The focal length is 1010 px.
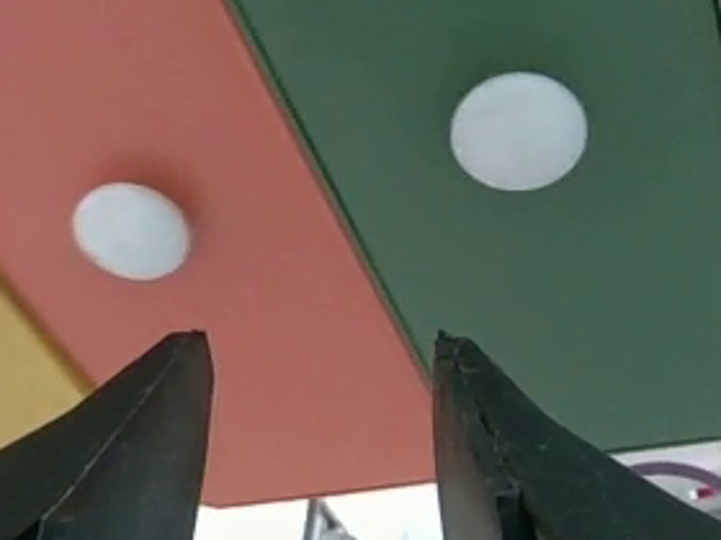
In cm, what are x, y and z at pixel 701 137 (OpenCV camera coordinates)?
(5.6, -2.2, 16.6)

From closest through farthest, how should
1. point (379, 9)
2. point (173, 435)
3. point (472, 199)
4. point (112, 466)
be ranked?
point (112, 466) → point (173, 435) → point (379, 9) → point (472, 199)

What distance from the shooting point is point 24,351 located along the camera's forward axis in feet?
0.70

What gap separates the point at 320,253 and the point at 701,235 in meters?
0.07

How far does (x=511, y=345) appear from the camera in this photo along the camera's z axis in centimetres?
20.4

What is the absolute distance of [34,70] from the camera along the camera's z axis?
169 mm

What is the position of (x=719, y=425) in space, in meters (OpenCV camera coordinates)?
(0.076, 0.033, 0.216)

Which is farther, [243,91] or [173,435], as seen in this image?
[243,91]

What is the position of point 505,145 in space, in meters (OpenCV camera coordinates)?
(0.023, -0.020, 0.162)

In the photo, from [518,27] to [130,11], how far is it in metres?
0.06

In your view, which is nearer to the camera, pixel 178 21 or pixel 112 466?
pixel 112 466

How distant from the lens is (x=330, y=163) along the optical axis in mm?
176

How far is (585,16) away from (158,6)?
0.07 meters

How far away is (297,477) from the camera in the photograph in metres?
0.24

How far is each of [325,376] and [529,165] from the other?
7.4 cm

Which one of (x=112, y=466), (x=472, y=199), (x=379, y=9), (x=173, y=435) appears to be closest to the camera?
(x=112, y=466)

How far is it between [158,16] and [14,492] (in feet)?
0.31

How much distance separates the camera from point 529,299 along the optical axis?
195 mm

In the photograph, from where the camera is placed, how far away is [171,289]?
202 millimetres

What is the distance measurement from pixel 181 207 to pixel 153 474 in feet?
0.26

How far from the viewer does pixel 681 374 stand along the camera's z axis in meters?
0.21

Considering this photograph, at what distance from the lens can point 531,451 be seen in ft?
0.32

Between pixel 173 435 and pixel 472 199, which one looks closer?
pixel 173 435
